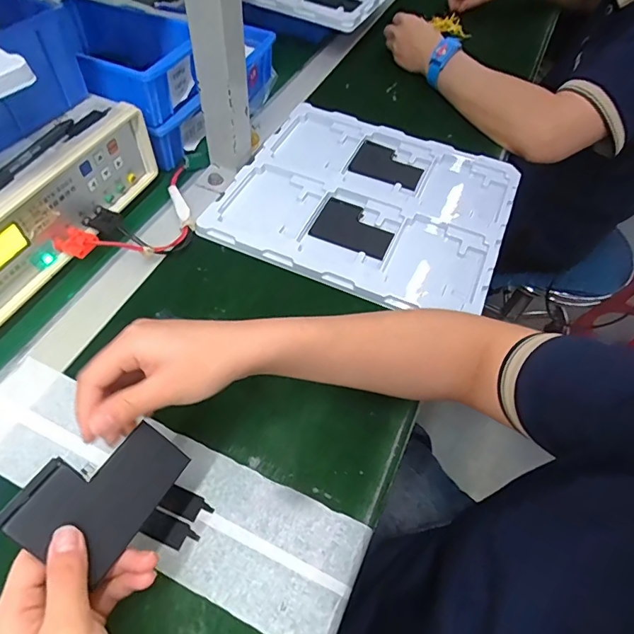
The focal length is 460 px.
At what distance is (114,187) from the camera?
495mm

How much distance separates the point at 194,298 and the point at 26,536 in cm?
26.1

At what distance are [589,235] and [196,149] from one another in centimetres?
72.5

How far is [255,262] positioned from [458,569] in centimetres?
33.7

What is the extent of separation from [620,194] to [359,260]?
52.5 centimetres

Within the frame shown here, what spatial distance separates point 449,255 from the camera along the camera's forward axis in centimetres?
50.7

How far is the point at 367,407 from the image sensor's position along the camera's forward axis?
40.9 cm

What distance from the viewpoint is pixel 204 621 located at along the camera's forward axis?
0.312 m

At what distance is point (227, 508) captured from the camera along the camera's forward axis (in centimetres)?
35.5

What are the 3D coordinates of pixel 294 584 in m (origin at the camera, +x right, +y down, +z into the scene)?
(-0.017, 0.193, 0.328)

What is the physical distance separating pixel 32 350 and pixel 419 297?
37.6 centimetres

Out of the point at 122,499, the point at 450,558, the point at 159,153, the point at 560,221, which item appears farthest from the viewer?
the point at 560,221

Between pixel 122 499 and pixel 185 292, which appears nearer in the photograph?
pixel 122 499

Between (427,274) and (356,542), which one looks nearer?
(356,542)

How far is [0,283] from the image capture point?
41.1 cm

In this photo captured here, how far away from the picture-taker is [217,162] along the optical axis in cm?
56.4

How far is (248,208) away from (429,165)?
0.813ft

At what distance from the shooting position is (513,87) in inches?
23.72

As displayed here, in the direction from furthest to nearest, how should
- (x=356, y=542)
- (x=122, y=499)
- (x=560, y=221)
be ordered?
(x=560, y=221) > (x=356, y=542) > (x=122, y=499)

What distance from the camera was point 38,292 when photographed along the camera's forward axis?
0.453m

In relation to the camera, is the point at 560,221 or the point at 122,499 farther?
the point at 560,221

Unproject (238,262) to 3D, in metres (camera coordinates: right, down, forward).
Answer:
(-0.085, -0.059, 0.493)

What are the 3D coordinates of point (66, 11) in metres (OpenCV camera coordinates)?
(-0.311, -0.379, 0.565)
